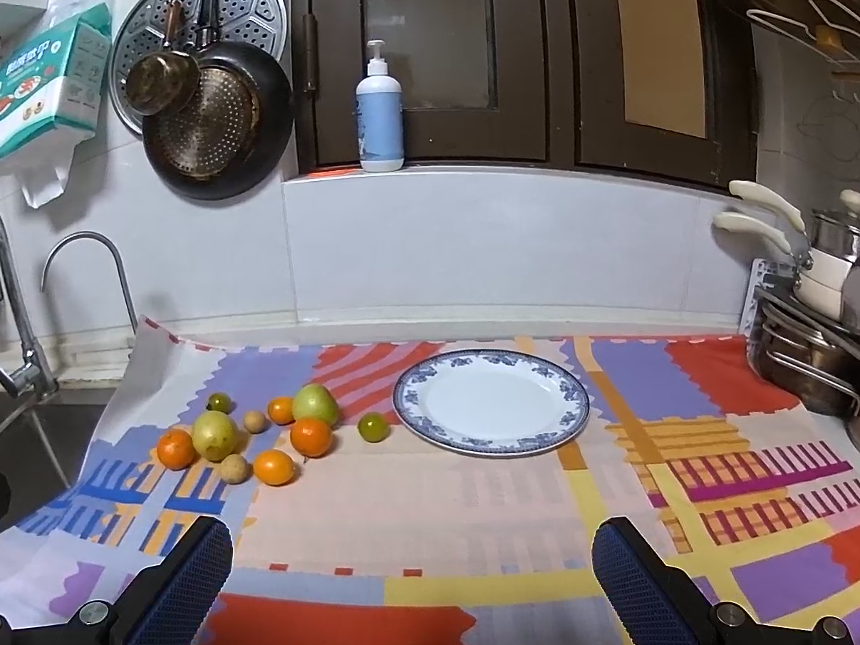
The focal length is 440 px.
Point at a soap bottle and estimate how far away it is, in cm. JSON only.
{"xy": [380, 95], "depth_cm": 46.5}
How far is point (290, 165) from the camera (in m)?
0.537
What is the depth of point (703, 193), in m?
0.517
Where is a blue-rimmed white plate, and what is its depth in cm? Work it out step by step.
Position in the image: (475, 401)
Edges: (393, 395), (589, 409)
Size in pixels = √((589 - 393)² + (409 - 395)²) = 196 px
True size ≈ 21.6 cm
Depth = focal length × true size / size in pixels = 440 × 21.6 / 196 = 48.5 cm
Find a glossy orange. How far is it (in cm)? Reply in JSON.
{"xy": [174, 446], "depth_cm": 38.9}
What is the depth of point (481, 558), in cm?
30.4
